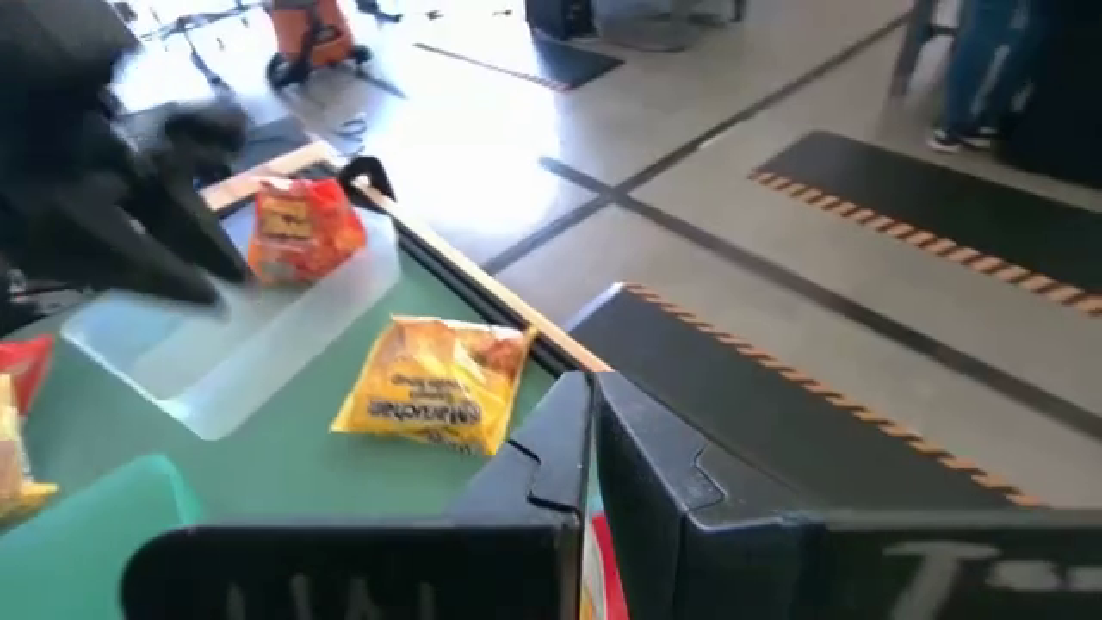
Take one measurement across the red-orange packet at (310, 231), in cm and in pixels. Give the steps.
Physical size ≈ 12.2 cm
Edges: (253, 231), (364, 231)
Apparent size = 364 - 253 = 111 px
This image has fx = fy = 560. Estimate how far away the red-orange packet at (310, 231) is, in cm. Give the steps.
Distance from the camera = focal length × physical size / apparent size = 560 × 12.2 / 111 = 61.5 cm
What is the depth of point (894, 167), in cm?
217.4
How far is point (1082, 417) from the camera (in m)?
1.320
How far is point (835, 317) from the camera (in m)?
1.643
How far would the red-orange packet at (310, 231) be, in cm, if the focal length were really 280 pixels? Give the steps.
Distance from the camera = focal length × physical size / apparent size = 280 × 12.2 / 111 = 30.8 cm
